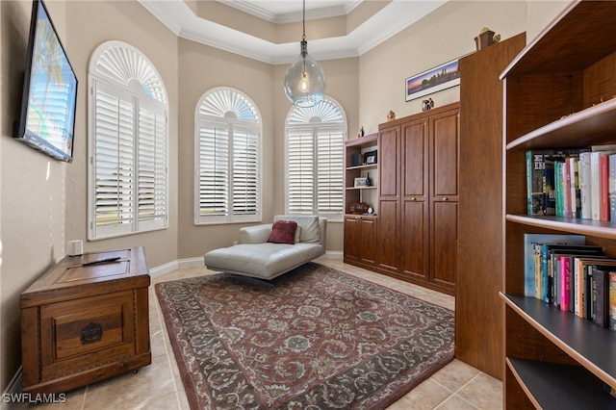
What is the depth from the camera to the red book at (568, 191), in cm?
111.6
